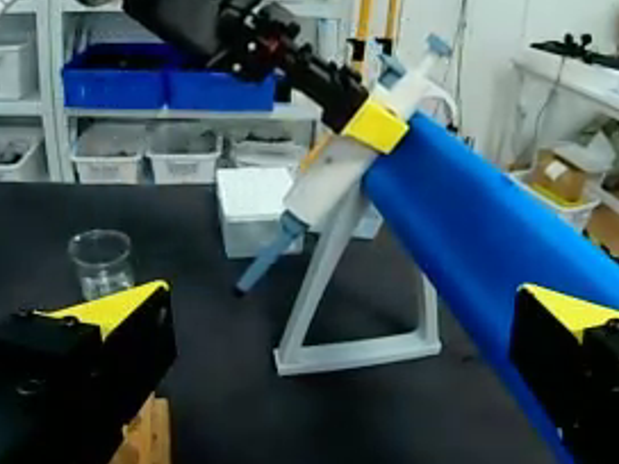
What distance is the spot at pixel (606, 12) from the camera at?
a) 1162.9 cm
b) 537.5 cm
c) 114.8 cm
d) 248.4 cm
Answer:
d)
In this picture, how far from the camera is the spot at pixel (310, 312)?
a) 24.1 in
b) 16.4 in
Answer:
b)
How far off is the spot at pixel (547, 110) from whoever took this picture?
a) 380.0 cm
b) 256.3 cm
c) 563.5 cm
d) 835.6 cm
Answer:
b)
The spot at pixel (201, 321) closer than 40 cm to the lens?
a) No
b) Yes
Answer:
a)
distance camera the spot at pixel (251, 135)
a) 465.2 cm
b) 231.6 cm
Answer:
b)
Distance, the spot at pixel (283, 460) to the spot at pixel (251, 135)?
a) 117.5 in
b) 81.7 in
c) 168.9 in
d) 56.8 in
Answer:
b)
